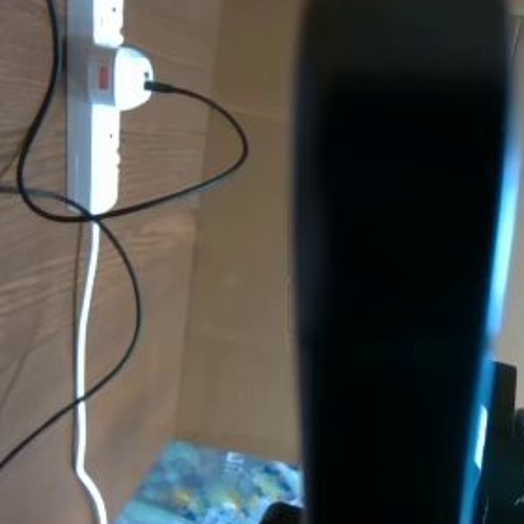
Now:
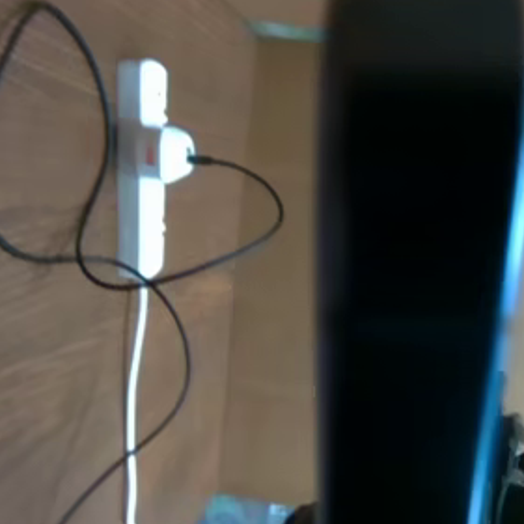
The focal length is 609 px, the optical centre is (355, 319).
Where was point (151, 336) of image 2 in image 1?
[103, 277]
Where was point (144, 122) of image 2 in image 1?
[97, 40]
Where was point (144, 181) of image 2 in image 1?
[97, 107]
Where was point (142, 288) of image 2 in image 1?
[93, 223]
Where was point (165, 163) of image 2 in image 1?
[120, 88]
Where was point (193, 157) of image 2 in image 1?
[151, 83]
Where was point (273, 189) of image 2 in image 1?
[238, 125]
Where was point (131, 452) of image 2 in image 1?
[81, 397]
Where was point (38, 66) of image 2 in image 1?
out of view
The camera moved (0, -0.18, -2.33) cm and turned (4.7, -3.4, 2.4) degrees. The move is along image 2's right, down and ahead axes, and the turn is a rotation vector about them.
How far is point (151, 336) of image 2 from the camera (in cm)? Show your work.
Match in image 1: (103, 277)
Lens distortion: small
Corrected for the turn = (103, 277) rotated by (-4.7, 3.4, -2.4) degrees = (144, 337)
Parallax in x = 144 − 151 = -7 px, too small to triangulate
Estimated depth ≈ 70.5 cm
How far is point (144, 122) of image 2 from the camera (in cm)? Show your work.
Match in image 1: (97, 40)
Lens distortion: small
Corrected for the turn = (97, 40) rotated by (-4.7, 3.4, -2.4) degrees = (136, 113)
Parallax in y = 113 − 122 = -9 px, too small to triangulate
Estimated depth ≈ 55.6 cm
